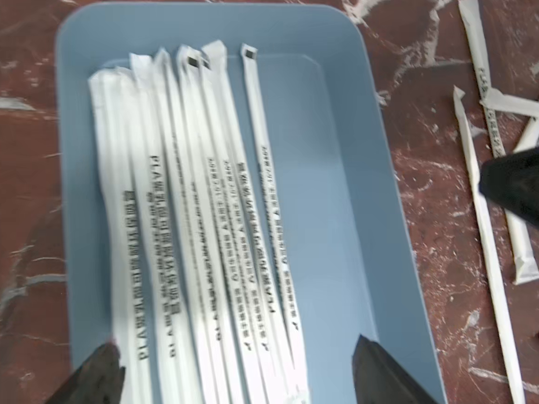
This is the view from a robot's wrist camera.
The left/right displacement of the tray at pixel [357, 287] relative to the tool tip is 8.0 cm right.
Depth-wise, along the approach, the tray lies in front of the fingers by 9.4 cm.
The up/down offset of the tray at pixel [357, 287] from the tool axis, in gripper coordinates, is 6.8 cm down.
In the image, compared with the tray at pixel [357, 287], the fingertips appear lower.
